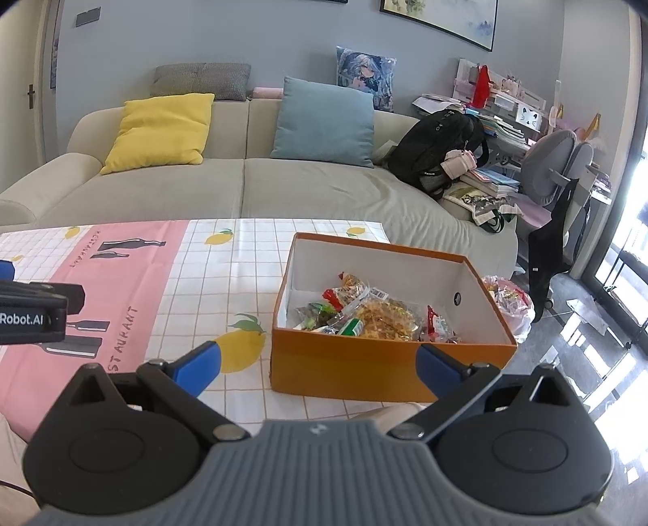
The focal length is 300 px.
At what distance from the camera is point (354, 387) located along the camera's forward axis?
350mm

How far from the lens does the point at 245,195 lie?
2.946 ft

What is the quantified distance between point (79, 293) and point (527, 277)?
1.577m

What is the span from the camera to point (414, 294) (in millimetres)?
528

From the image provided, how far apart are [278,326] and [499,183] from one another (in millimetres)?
1054

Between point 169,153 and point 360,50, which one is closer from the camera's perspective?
point 169,153

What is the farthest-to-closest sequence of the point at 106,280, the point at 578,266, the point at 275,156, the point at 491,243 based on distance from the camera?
the point at 578,266 > the point at 275,156 > the point at 491,243 > the point at 106,280

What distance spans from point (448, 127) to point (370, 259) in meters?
0.904

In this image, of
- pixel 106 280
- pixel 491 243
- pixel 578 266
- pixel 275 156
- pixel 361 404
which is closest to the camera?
pixel 361 404

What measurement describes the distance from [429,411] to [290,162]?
3.959 ft

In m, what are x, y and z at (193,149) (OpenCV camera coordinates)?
(-0.502, -0.494, 1.052)

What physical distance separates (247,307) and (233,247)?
0.648 ft

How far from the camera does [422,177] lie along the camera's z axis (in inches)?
44.11

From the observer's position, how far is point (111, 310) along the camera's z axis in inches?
16.76

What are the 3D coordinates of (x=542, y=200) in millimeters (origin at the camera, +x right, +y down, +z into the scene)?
(986, -329, 1062)

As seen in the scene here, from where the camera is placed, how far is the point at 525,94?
4.532 feet

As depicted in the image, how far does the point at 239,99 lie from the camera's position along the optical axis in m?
1.247

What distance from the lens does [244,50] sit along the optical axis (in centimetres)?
120.4

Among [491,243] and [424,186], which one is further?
[424,186]

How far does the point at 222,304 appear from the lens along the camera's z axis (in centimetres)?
48.2

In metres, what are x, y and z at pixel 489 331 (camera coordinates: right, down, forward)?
(0.241, 0.081, 0.381)

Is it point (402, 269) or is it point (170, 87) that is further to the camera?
point (170, 87)

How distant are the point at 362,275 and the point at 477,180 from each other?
0.836 m
